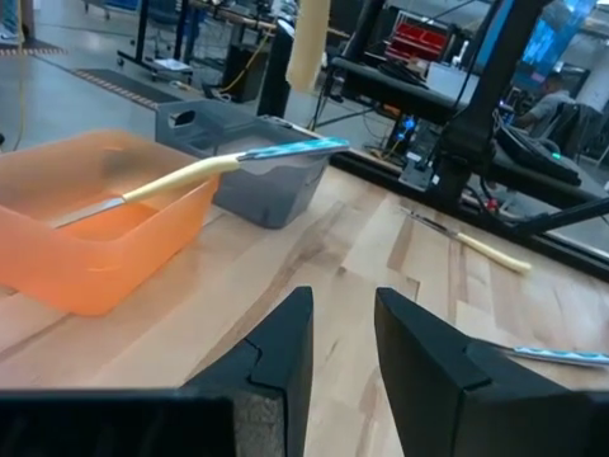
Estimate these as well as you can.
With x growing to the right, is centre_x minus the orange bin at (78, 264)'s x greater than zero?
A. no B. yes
B
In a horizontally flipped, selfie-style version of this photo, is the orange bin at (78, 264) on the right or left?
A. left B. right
B
